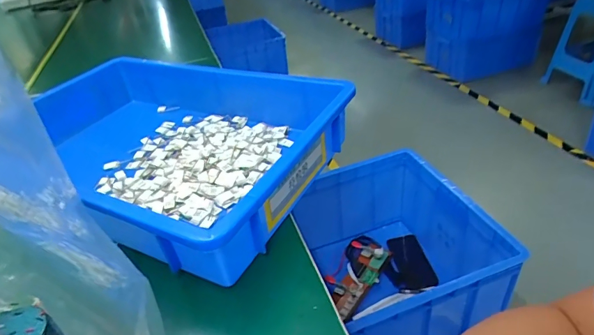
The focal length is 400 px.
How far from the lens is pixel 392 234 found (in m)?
1.082

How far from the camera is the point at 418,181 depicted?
998 mm

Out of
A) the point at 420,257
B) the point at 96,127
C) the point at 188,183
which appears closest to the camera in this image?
the point at 188,183

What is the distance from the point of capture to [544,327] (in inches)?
12.02

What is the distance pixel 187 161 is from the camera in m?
0.486

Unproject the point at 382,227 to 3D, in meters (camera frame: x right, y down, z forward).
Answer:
(0.232, 0.164, 1.086)

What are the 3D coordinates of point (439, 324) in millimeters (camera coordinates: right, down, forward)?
(251, 277, 705)

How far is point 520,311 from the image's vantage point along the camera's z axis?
1.080 ft

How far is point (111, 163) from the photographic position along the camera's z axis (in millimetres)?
526

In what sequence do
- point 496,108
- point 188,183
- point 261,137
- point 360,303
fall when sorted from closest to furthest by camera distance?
point 188,183 → point 261,137 → point 360,303 → point 496,108

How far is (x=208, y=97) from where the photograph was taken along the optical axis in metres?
0.605

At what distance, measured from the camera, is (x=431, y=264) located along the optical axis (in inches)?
39.57

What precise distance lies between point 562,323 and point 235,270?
0.868 ft

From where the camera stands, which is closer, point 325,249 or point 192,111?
point 192,111

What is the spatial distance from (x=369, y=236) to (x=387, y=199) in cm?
10.8

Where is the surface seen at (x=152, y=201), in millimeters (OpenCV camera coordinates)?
(-161, 38, 446)

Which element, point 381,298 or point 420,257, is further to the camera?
point 420,257

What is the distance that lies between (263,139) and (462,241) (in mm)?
565

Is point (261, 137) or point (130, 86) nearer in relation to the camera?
point (261, 137)

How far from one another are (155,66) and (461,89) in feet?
7.664

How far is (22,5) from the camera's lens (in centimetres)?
146.3

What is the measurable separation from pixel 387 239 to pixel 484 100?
1712 millimetres

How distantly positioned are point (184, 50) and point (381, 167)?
1.882 m
